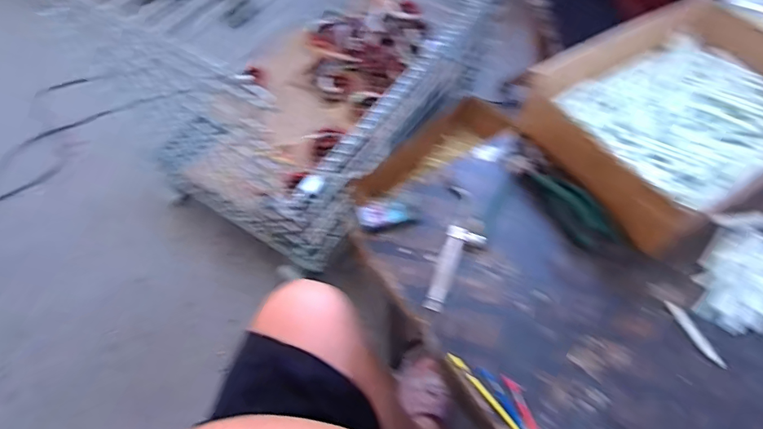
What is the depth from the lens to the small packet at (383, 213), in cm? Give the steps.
Edge pixels: (357, 219), (408, 209)
Actual span across the line of sight ≈ 6.1 cm
Apparent span = √((408 - 357)² + (219 - 209)²) = 52 px
Focal length ≈ 470 px
Distance = focal length · actual span / apparent span = 470 · 6.1 / 52 = 55.1 cm
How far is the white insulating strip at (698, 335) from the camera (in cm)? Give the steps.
Edge pixels: (668, 300), (722, 368)
Actual span across the line of sight ≈ 8.9 cm
Apparent span = √((722 - 668)² + (368 - 300)²) = 87 px
Distance = focal length · actual span / apparent span = 470 · 8.9 / 87 = 48.1 cm
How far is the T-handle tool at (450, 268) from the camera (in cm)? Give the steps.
Edge pixels: (468, 229), (439, 312)
Actual span across the line of sight ≈ 9.7 cm
Apparent span = √((468 - 439)² + (312 - 229)²) = 88 px
Distance = focal length · actual span / apparent span = 470 · 9.7 / 88 = 51.8 cm
